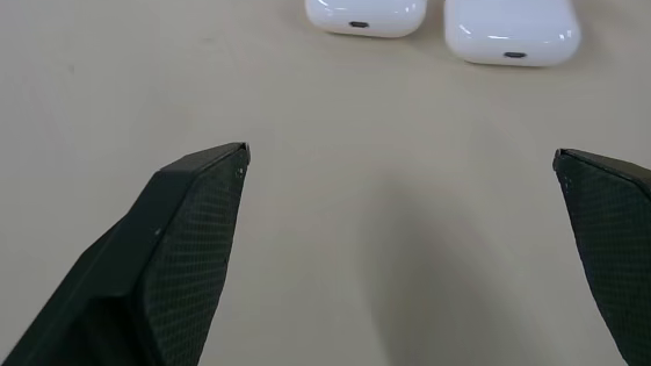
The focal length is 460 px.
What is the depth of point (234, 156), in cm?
9.3
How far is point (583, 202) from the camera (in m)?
0.090
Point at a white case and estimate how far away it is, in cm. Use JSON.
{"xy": [496, 26], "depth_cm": 17.1}
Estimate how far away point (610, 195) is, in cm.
8.0
